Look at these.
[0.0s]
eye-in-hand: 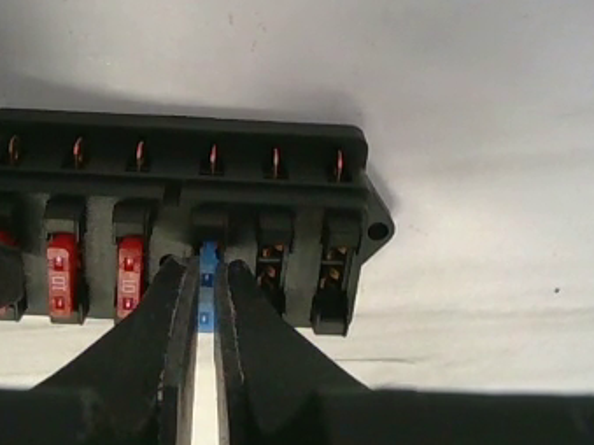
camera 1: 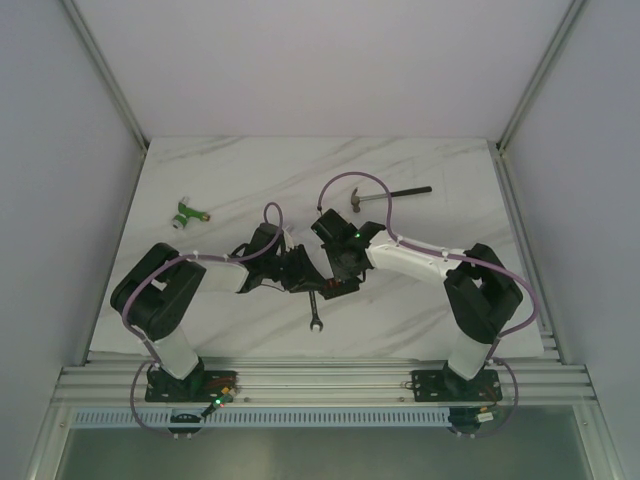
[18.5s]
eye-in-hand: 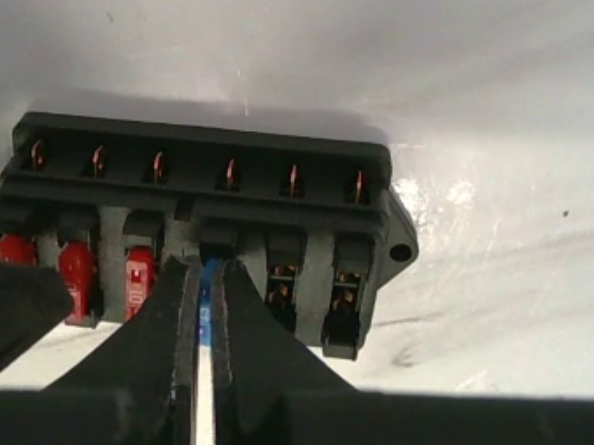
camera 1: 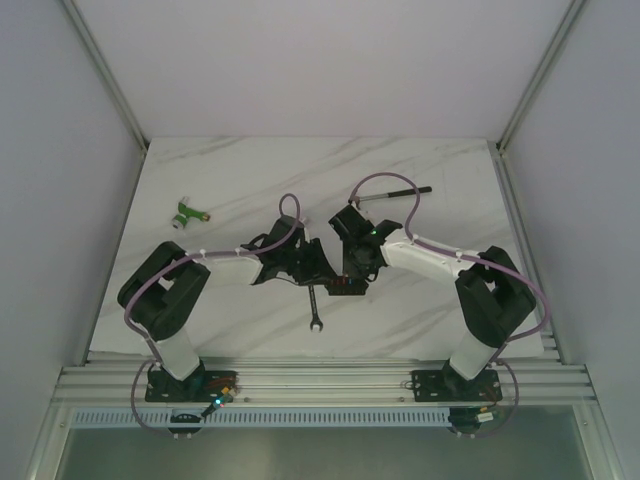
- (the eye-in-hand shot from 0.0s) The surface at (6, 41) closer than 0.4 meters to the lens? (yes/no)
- Yes
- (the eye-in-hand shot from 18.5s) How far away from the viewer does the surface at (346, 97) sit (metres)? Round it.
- Approx. 0.17 meters
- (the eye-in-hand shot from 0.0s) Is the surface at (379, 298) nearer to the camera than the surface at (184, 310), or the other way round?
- The surface at (184, 310)
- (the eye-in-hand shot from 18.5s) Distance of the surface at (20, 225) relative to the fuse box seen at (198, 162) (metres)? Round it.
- Approx. 0.04 meters
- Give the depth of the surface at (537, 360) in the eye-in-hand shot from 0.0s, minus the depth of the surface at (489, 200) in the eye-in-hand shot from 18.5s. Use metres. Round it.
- 0.04 meters
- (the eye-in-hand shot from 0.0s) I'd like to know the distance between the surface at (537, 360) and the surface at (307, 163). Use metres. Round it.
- Approx. 0.10 meters
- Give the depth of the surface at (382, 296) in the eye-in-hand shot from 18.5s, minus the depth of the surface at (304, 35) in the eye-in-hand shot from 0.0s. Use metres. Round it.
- 0.03 meters
